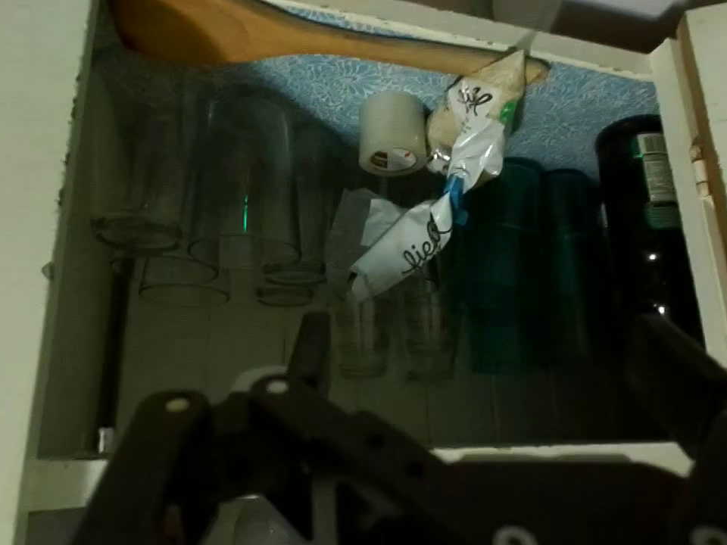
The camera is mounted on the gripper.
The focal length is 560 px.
> how far away is the spot at (670,66) from the camera in this shot
[cm] Format: JSON
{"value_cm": 42.6}
> How much larger is the depth of the spot at (206,280) than that of the spot at (213,63) (cm)? Format: JSON
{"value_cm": 10.1}
> distance from camera to the spot at (480,241) (cm)? Format: JSON
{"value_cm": 55.5}
> Can you tell if the spot at (388,166) is more than 100 cm away from the camera? Format: JSON
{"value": false}
> The spot at (670,66) is how far from the spot at (480,241) (cm)? Format: JSON
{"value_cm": 21.7}
> Say the depth of the spot at (526,97). [cm] Format: JSON
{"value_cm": 47.1}
